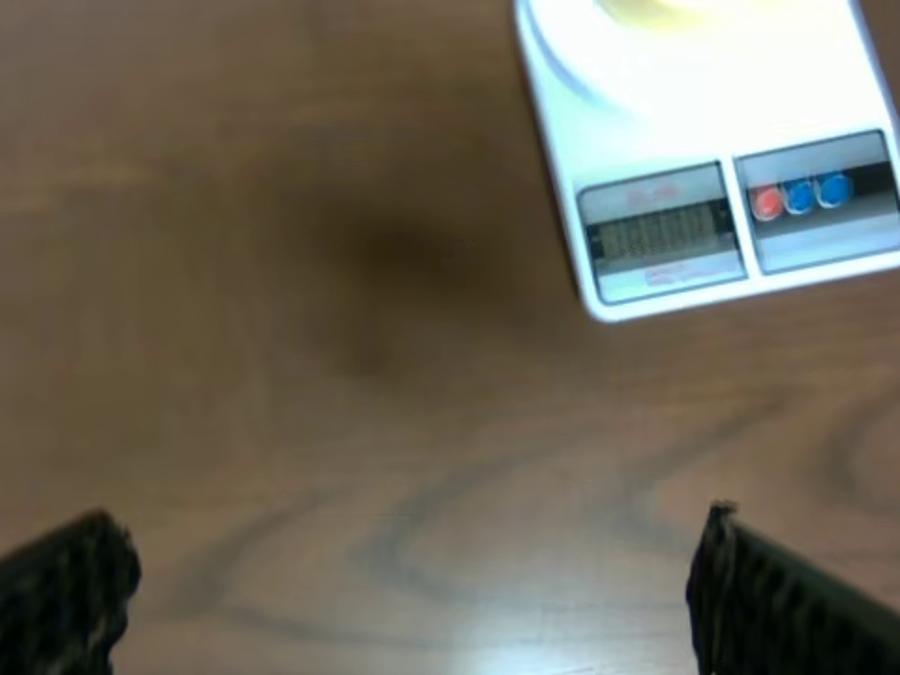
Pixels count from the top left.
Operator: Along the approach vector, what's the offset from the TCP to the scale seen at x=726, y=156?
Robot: ~21.2 cm.
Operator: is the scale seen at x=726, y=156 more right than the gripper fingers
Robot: Yes.
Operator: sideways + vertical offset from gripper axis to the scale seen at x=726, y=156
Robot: 14.0 cm to the right, 2.5 cm up.
